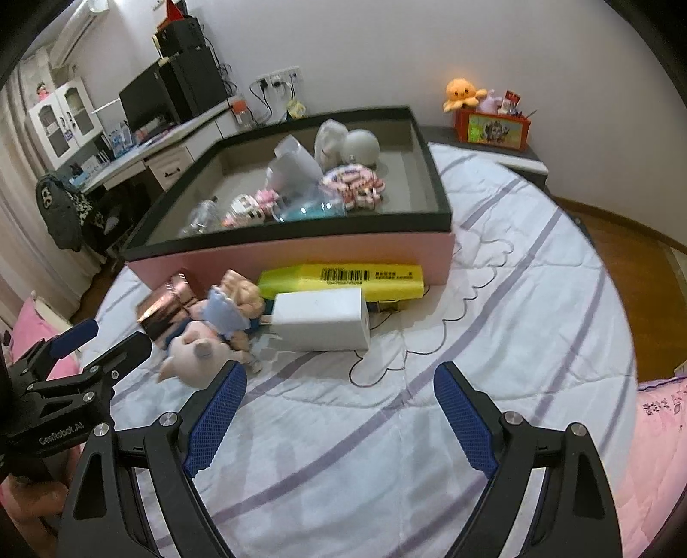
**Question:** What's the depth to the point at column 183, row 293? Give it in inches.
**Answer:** About 6.3in

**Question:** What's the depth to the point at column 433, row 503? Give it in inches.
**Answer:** About 3.7in

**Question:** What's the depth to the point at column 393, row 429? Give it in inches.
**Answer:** About 4.8in

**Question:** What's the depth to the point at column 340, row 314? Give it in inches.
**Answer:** About 5.2in

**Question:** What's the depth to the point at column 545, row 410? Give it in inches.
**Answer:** About 4.1in

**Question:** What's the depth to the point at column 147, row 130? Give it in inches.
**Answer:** About 47.1in

